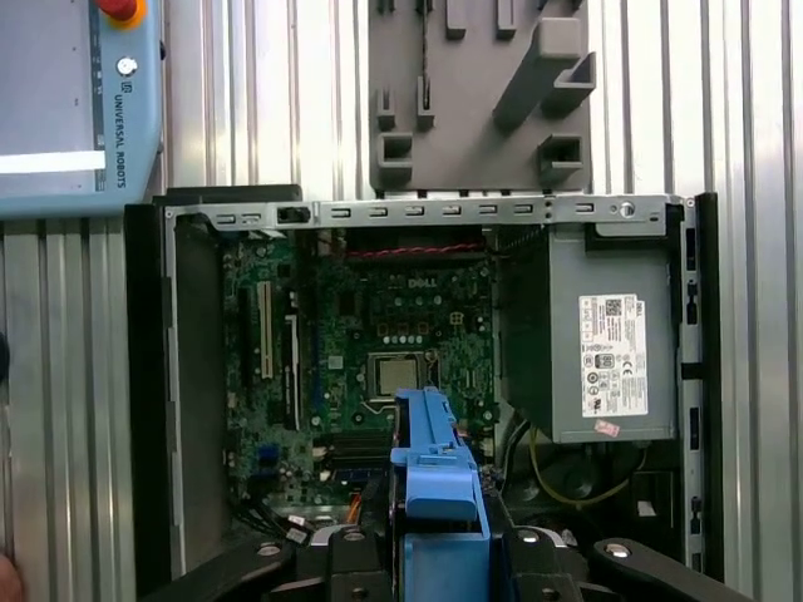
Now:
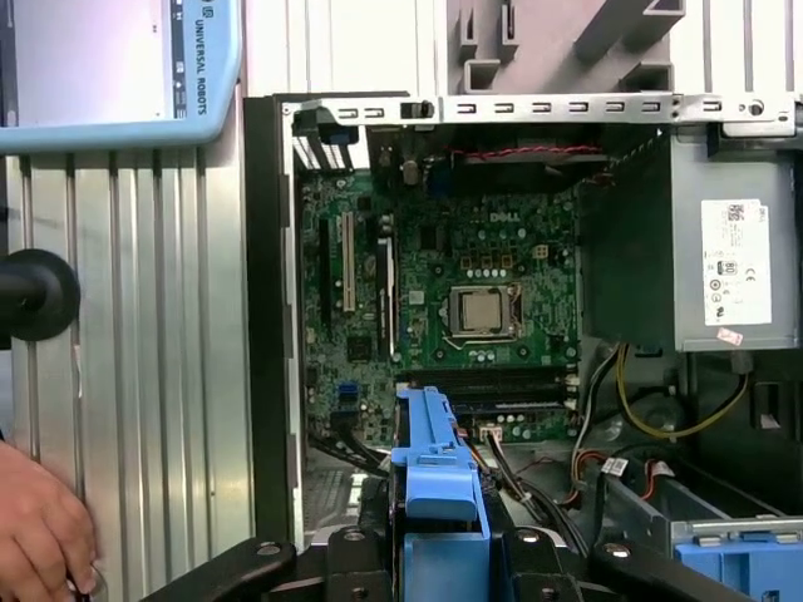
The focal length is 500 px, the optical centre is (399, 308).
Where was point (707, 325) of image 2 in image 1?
[584, 417]
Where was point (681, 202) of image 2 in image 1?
[559, 297]
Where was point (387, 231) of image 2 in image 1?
[293, 307]
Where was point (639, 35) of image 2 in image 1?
[555, 103]
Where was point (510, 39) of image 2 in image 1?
[425, 110]
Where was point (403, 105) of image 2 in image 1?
[279, 210]
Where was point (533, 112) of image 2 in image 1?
[407, 215]
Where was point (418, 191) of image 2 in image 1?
[335, 258]
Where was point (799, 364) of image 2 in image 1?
[676, 453]
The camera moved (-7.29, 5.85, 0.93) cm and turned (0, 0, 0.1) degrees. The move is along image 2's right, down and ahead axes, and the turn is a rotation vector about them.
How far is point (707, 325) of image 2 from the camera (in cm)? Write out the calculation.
Match in image 1: (584, 417)
Lens distortion: small
With the camera's turn undone = (584, 417) rotated by (0, 0, -0.1) degrees = (584, 417)
Shift in x = 584 - 707 = -123 px
Pixels from centre = 584 - 399 = 185 px
Depth = (focal length × move right - pixels from centre × move ahead) / shift = (500 × (-7.29) - 185 × 0.93) / (-123) = (-3645 - 172.05) / (-123) = -3817.05 / (-123) = 31.0 cm
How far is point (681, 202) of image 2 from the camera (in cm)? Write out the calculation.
Match in image 1: (559, 297)
Lens distortion: small
With the camera's turn undone = (559, 297) rotated by (0, 0, -0.1) degrees = (559, 297)
Shift in x = 559 - 681 = -122 px
Pixels from centre = 559 - 399 = 160 px
Depth = (focal length × move right - pixels from centre × move ahead) / shift = (500 × (-7.29) - 160 × 0.93) / (-122) = (-3645 - 148.8) / (-122) = -3793.8 / (-122) = 31.1 cm
